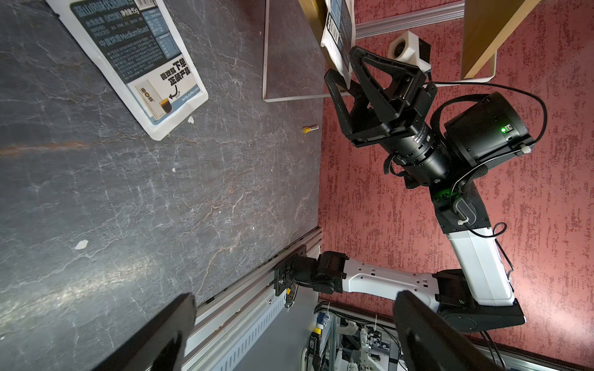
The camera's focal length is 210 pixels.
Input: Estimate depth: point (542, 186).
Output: 61.8 cm
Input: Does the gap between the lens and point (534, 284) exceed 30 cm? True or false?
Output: true
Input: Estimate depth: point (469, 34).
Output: 27.8 cm
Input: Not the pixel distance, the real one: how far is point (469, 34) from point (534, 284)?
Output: 76.1 cm
